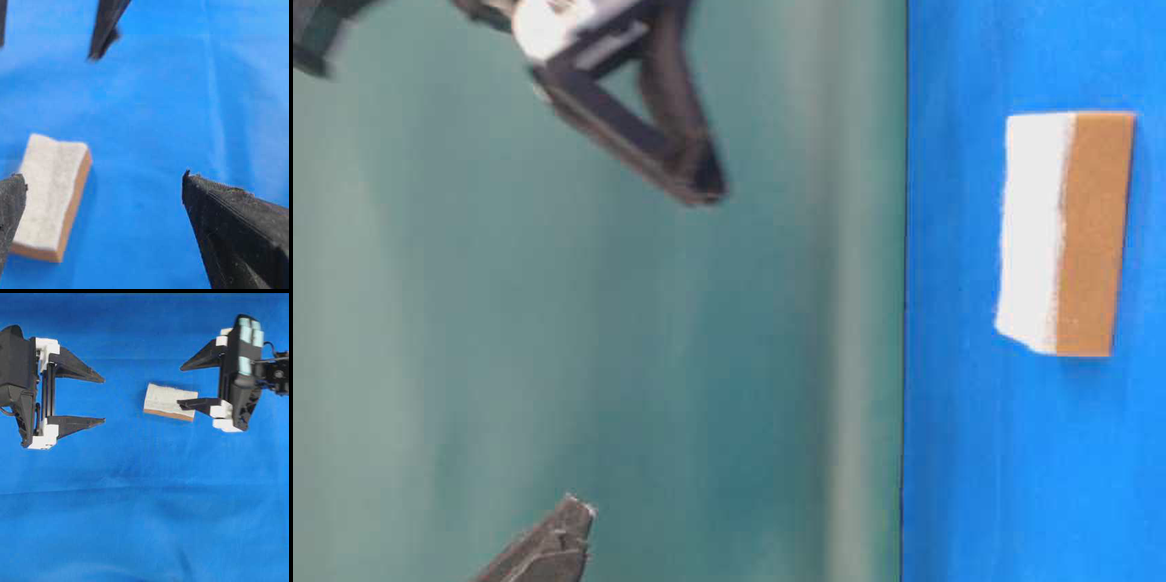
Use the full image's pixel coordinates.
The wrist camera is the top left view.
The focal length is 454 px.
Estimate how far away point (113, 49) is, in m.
0.495
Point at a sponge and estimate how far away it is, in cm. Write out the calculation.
Location: (50, 196)
Edge pixels: (32, 257), (61, 141)
Apparent span = sqrt((61 - 32)^2 + (257 - 141)^2) = 120 px
True span: about 10.4 cm
Depth = focal length * true span / apparent span = 454 * 10.4 / 120 = 39.3 cm
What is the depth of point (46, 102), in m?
0.462
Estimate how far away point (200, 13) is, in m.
0.519
